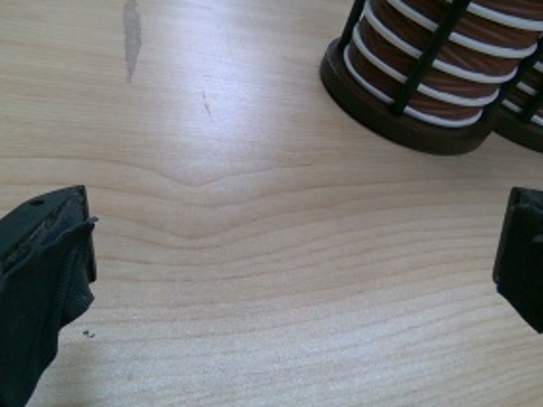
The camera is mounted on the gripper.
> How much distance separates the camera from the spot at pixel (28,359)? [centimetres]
about 6.7 centimetres
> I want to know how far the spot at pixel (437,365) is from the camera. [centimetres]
about 14.1 centimetres
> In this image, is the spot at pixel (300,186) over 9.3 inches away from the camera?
no
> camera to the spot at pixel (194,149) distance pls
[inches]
about 7.0 inches
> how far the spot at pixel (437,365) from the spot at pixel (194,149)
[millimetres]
about 122 millimetres
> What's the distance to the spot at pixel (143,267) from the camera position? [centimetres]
about 13.3 centimetres
